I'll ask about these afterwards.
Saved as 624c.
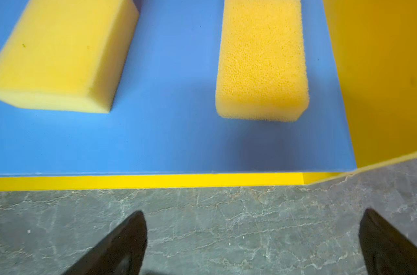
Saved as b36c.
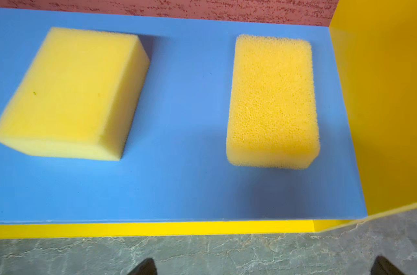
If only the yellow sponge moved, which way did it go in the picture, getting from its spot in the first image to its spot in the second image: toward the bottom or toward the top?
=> toward the bottom
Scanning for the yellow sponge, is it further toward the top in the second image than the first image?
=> no
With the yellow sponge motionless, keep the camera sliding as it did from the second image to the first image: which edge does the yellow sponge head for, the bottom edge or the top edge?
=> the top edge
